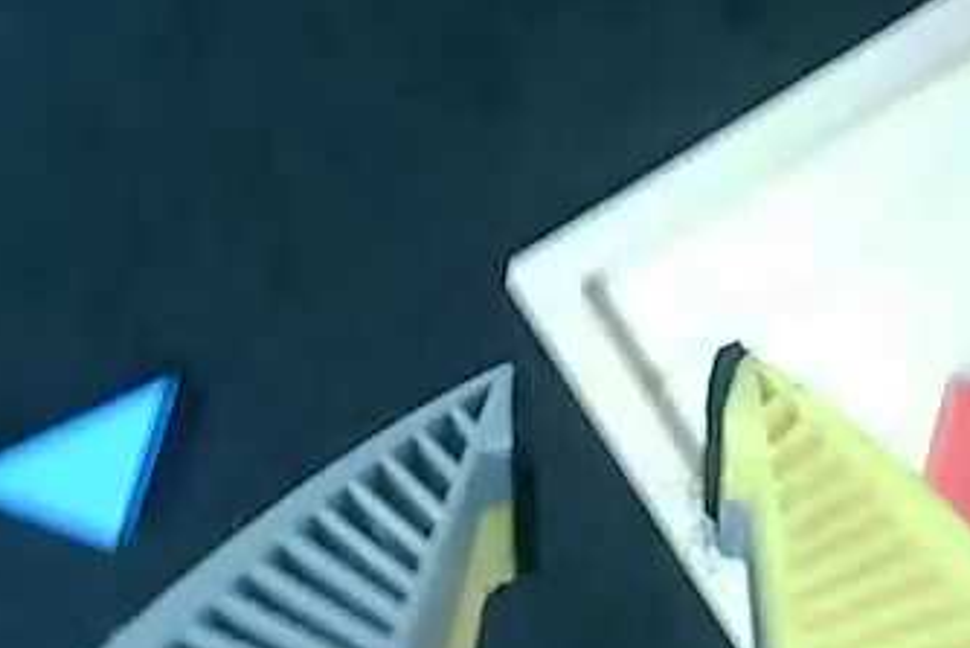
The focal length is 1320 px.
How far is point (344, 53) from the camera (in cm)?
25.6
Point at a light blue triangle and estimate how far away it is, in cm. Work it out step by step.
Location: (79, 460)
Endpoints: (62, 421), (121, 544)
Span in pixels = sqrt((121 - 62)^2 + (544 - 421)^2) = 136 px
Physical span: about 2.7 cm
Distance from the camera = focal length * physical span / span in pixels = 1320 * 2.7 / 136 = 26.2 cm
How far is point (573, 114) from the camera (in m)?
0.254
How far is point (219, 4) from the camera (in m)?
0.257
